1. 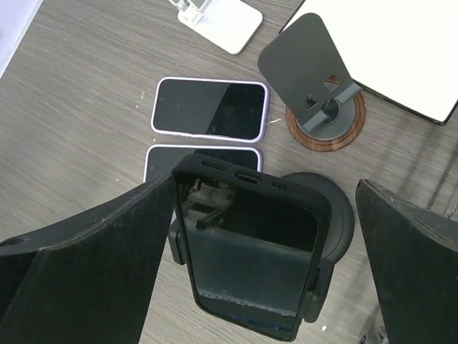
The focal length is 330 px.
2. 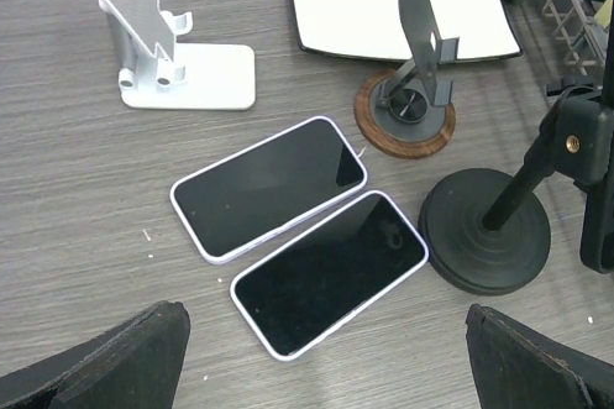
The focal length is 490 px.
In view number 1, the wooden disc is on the right.
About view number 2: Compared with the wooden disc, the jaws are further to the left in the image.
